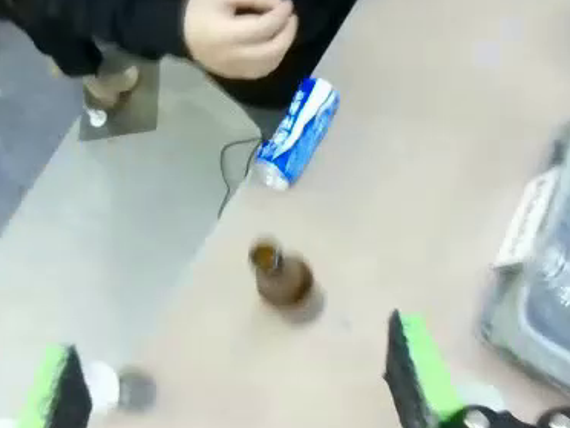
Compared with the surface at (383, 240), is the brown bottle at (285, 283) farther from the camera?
nope
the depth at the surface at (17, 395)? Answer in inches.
58.4
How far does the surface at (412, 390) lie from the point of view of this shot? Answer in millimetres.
120
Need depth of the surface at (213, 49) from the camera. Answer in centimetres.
50.1
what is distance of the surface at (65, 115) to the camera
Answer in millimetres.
1851
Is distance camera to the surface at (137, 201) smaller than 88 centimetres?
nope
